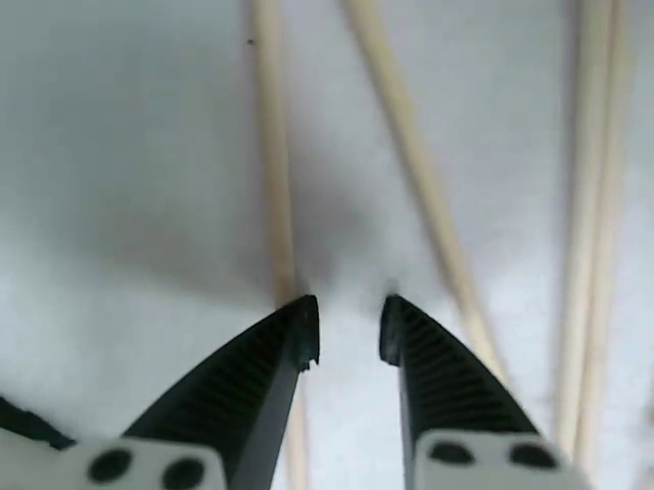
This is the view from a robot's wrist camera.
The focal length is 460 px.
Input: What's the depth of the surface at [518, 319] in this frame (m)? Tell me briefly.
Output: In this image, the depth of the surface at [518, 319] is roughly 0.140 m.
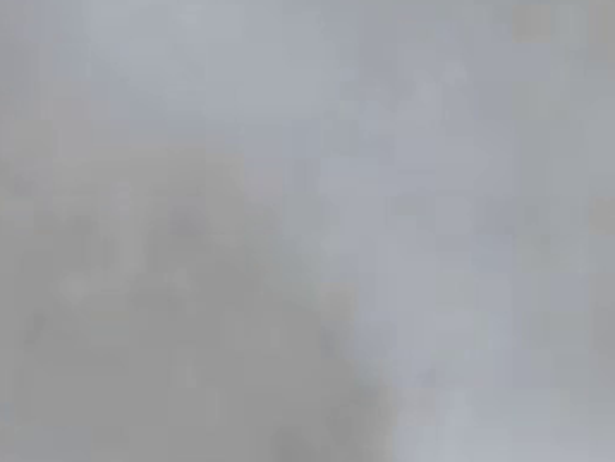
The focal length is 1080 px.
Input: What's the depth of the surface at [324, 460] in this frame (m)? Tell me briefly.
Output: In this image, the depth of the surface at [324, 460] is roughly 0.130 m.
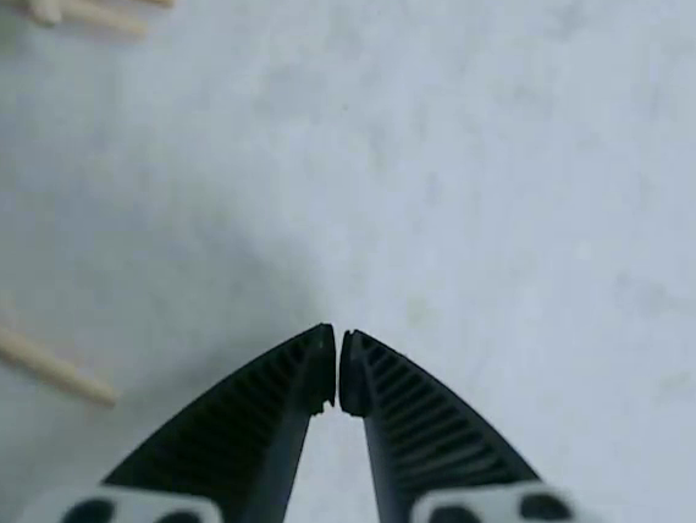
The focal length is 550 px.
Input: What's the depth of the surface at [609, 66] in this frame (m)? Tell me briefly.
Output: In this image, the depth of the surface at [609, 66] is roughly 0.191 m.
